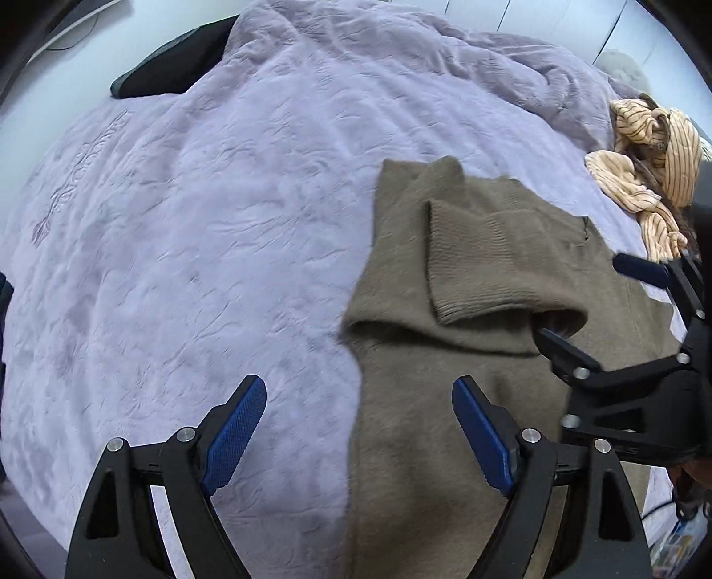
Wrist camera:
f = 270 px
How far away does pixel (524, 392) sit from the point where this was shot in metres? 0.175 m
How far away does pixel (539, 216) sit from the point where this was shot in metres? 0.244 m
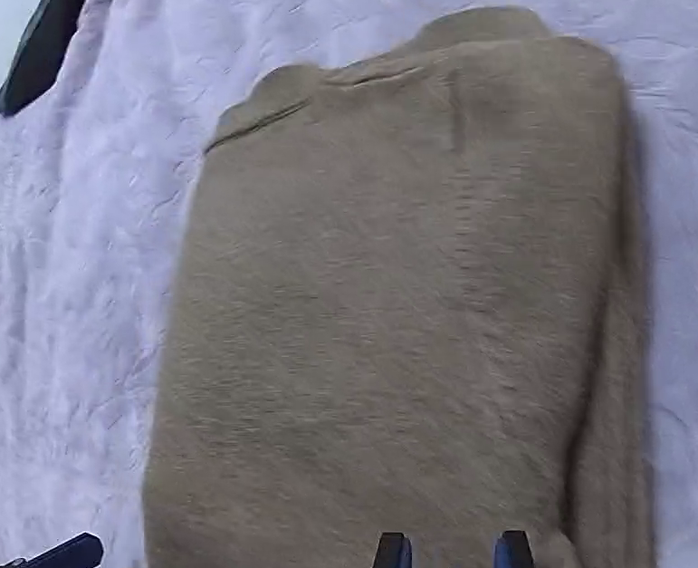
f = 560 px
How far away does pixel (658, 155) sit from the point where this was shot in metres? 0.184 m
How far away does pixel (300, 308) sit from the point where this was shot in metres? 0.203 m
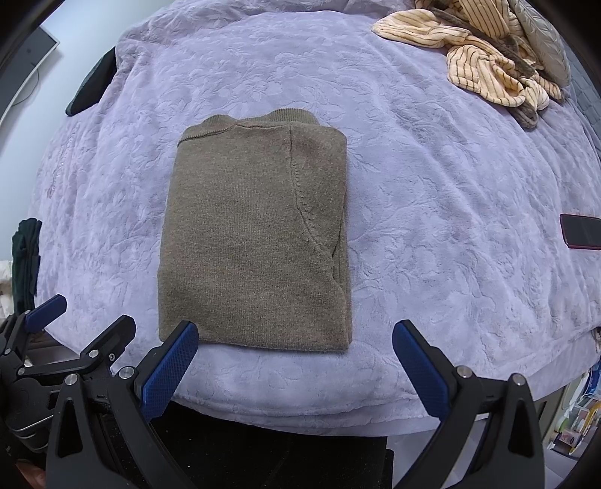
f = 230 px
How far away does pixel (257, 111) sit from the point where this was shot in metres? 0.292 m
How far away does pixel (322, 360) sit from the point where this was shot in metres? 0.218 m
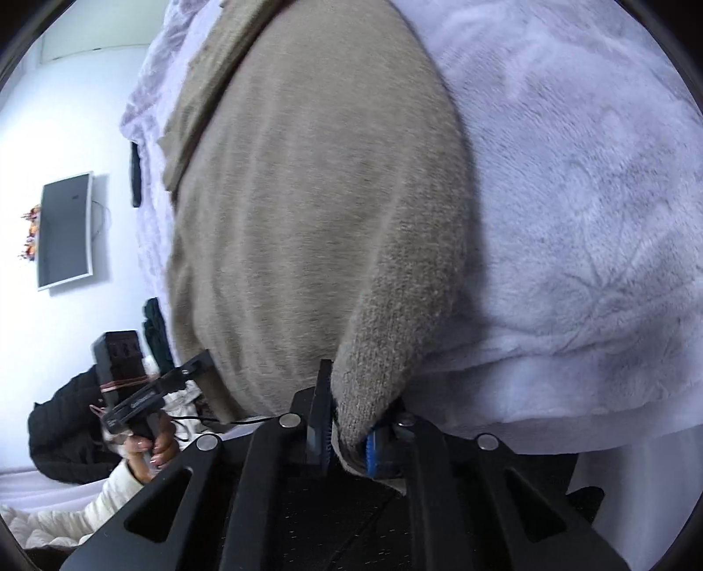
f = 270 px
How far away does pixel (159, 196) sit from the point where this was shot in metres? 0.451 m
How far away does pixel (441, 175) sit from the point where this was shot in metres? 0.065 m
